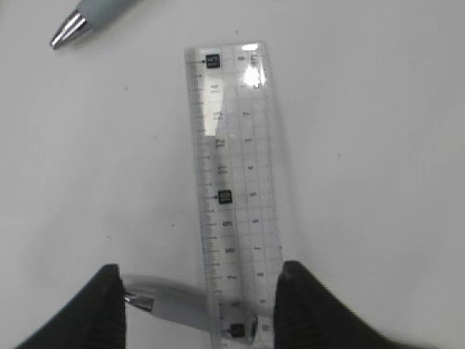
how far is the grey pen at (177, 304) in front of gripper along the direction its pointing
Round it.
4 centimetres.
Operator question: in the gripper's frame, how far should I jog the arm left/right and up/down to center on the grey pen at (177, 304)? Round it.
Left: 1 centimetre, down: 4 centimetres.
